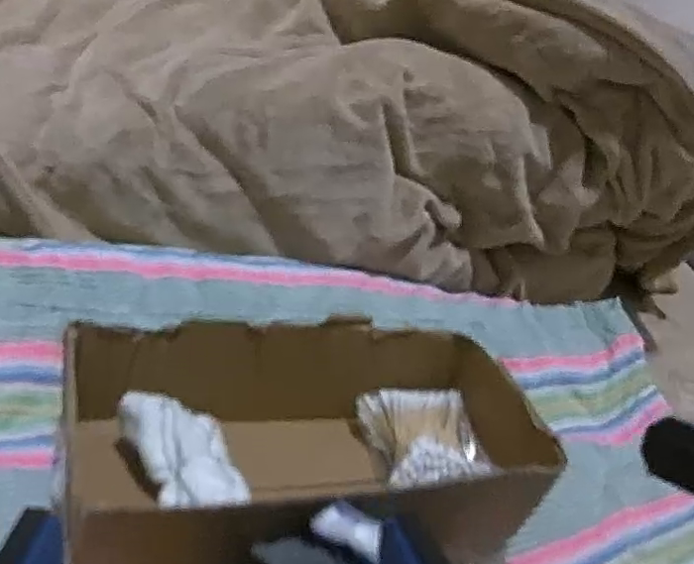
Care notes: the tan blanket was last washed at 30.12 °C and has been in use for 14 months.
Say the depth of the surface at column 156, row 450. Give it in centimetres. Round it.
27 cm
How far back from the lens is the surface at column 406, row 353, in centimetres? Round it.
39 cm
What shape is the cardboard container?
It is roughly rectangular, with an open top.
What's the depth to the crumpled tan duvet at column 172, row 108, in centimetres? Round it.
48 cm
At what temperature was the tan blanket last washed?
It was last washed at 30.12 °C.
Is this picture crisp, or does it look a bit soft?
It looks soft and somewhat blurry, with little fine detail.
Tell me the distance from the camera to the open cardboard box at column 122, row 534. Give it in centimetres. Round it.
21 cm
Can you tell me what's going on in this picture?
An open cardboard box holding a couple of pale, crumpled cloth-like items sits on a striped cloth, with a rumpled tan blanket behind it.
